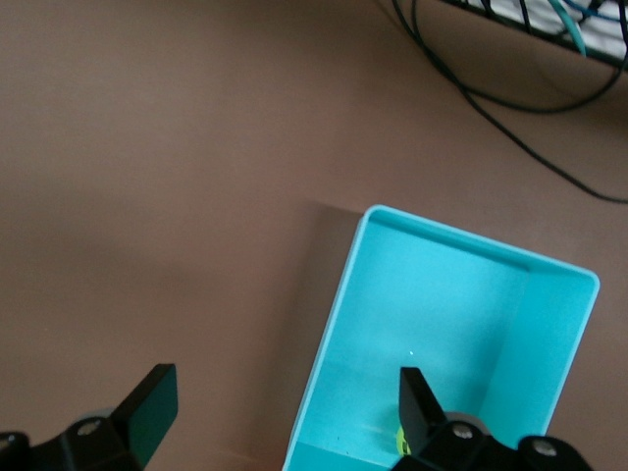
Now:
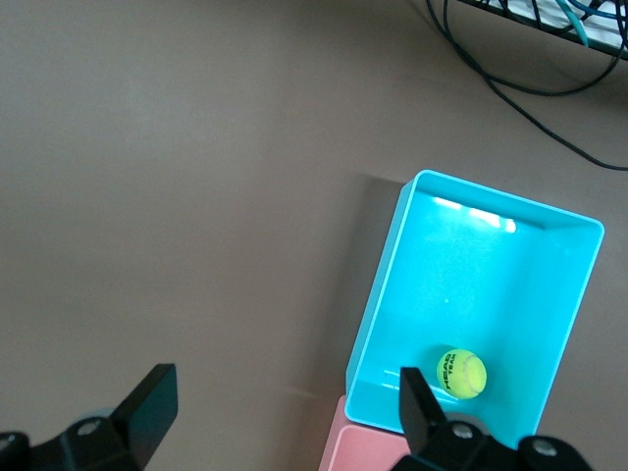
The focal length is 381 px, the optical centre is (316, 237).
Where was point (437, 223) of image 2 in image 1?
[399, 262]
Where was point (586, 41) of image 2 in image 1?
[583, 49]
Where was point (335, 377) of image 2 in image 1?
[277, 438]
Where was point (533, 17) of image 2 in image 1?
[521, 19]
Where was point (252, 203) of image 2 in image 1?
[182, 233]
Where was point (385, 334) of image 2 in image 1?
[336, 390]
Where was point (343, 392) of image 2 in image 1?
[284, 456]
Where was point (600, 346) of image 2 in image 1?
[593, 411]
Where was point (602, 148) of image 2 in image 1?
[601, 177]
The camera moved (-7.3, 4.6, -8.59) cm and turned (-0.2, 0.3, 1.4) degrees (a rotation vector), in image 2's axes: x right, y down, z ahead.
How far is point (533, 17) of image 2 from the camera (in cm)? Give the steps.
Same point in image 1: (521, 19)
Lens distortion: small
Corrected for the turn = (521, 19) rotated by (0.2, -0.3, -1.4) degrees = (513, 13)
Parallax in x = 513 − 533 = -20 px
Pixels from centre = 513 − 316 = 197 px
Depth = (focal length × move right − pixels from centre × move ahead) / parallax = (381 × (-7.3) − 197 × (-8.59)) / (-20) = (-2781.3 − (-1692.23)) / (-20) = -1089.07 / (-20) = 54.5 cm
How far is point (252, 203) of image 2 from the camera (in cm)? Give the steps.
Same point in image 1: (182, 233)
Lens distortion: small
Corrected for the turn = (182, 233) rotated by (0.2, -0.3, -1.4) degrees = (180, 235)
Parallax in x = 180 − 252 = -72 px
Pixels from centre = 180 − 316 = -136 px
Depth = (focal length × move right − pixels from centre × move ahead) / parallax = (381 × (-7.3) − (-136) × (-8.59)) / (-72) = (-2781.3 − 1168.24) / (-72) = -3949.54 / (-72) = 54.9 cm
